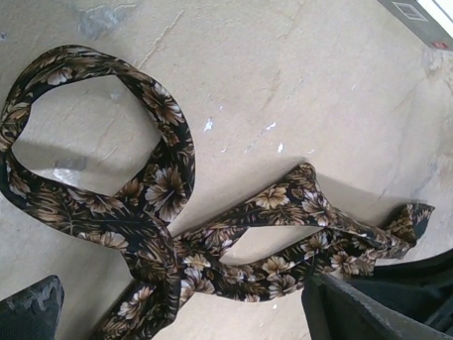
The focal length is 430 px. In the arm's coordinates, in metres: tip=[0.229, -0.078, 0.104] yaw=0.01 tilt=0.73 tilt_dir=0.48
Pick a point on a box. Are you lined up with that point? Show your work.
Box: at (439, 0)
Spot straight below the gripper: (106, 211)
Offset right in the picture ≈ 0.248 m
Offset up in the picture ≈ 0.079 m
Picture right, in the arm's axes = (cos(yaw), sin(yaw)) = (cos(0.01), sin(0.01)) = (1.000, 0.010)
Picture up, in the arm's axes = (-sin(yaw), cos(yaw)) = (-0.010, 1.000)
Move = offset right × picture right + offset up × picture up = 0.248 × (1.000, 0.010) + 0.079 × (-0.010, 1.000) = (0.247, 0.081) m
New position = tip + move = (0.229, -0.078) + (0.247, 0.081) = (0.476, 0.003) m
Length of the move = √(0.247² + 0.081²) = 0.260 m
Lined up (within 0.02 m)? 0.260 ≥ 0.02, so no
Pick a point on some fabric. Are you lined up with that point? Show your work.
Fabric: at (156, 292)
Spot straight below the gripper: (106, 211)
Offset right in the picture ≈ 0.027 m
Offset up in the picture ≈ -0.069 m
Picture right, in the arm's axes = (cos(yaw), sin(yaw)) = (cos(0.01), sin(0.01)) = (1.000, 0.010)
Picture up, in the arm's axes = (-sin(yaw), cos(yaw)) = (-0.010, 1.000)
Move = offset right × picture right + offset up × picture up = 0.027 × (1.000, 0.010) + (-0.069) × (-0.010, 1.000) = (0.028, -0.069) m
New position = tip + move = (0.229, -0.078) + (0.028, -0.069) = (0.257, -0.147) m
Length of the move = √(0.028² + (-0.069)²) = 0.074 m
Lined up (within 0.02 m)? 0.074 ≥ 0.02, so no
